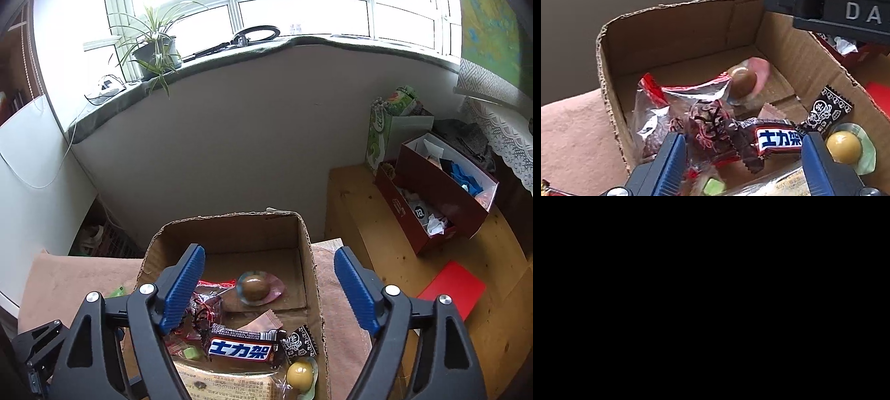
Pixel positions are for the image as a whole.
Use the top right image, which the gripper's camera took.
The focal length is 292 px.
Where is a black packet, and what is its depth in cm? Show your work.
Location: (827, 109)
Edges: (811, 105), (835, 123)
Apparent span = √((835 − 811)² + (123 − 105)²) = 30 px
True span ≈ 2.5 cm
Depth = focal length × true span / apparent span = 292 × 2.5 / 30 = 24.3 cm
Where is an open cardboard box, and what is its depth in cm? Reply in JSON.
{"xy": [674, 33], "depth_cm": 25.0}
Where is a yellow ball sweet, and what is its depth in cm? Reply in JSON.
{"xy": [844, 145], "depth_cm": 21.2}
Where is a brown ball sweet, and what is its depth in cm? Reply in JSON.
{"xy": [742, 80], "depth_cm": 25.0}
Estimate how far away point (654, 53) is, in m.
0.25
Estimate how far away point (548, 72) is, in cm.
63.8
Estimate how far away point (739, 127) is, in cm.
19.4
